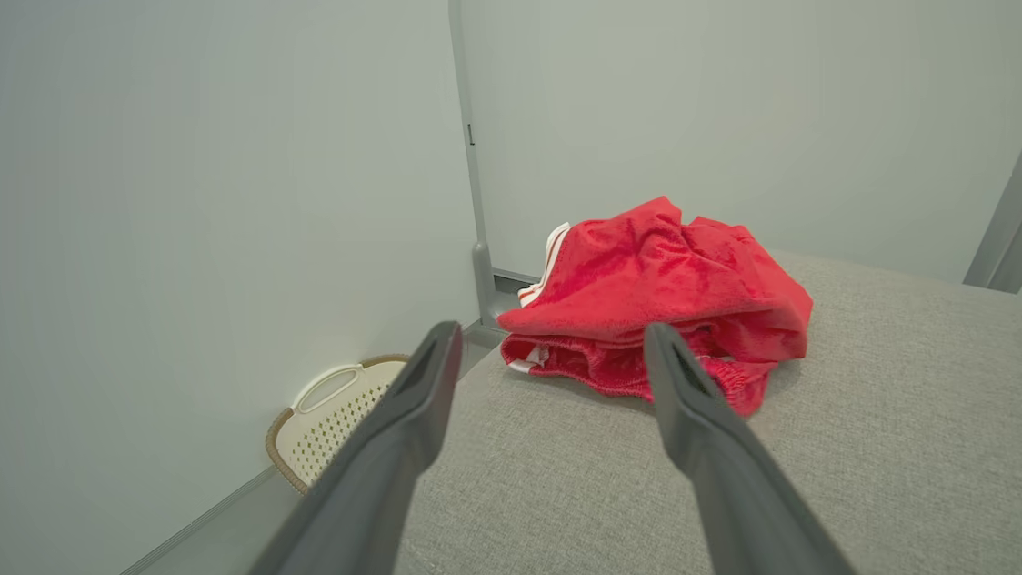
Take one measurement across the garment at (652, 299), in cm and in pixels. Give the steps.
True size ≈ 18.4 cm
Edges: (545, 271), (806, 341)
Size in the image = √((806 - 545)² + (341 - 271)²) = 270 px
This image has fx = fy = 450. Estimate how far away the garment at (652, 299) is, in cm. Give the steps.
Depth = focal length × true size / size in the image = 450 × 18.4 / 270 = 30.7 cm
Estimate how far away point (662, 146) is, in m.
0.807
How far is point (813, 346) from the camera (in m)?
0.342
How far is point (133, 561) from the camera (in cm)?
49.2
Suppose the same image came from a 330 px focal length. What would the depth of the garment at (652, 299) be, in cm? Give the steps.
Depth = focal length × true size / size in the image = 330 × 18.4 / 270 = 22.5 cm
